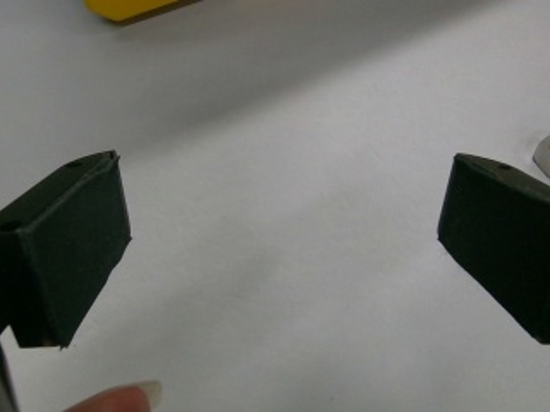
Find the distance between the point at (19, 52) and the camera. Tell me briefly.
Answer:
I'd estimate 191 millimeters.
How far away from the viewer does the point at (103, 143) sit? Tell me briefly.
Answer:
Looks like 170 millimeters.
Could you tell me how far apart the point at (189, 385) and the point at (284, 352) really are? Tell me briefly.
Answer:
Looks like 35 millimeters.
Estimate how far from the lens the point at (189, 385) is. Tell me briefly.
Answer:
Maybe 130 millimeters.
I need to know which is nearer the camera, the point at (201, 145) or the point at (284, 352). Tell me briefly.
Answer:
The point at (284, 352), it seems.
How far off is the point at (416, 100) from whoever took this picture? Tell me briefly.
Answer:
That's 192 millimeters.
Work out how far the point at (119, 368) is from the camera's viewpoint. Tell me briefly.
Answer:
About 130 millimeters from the camera.
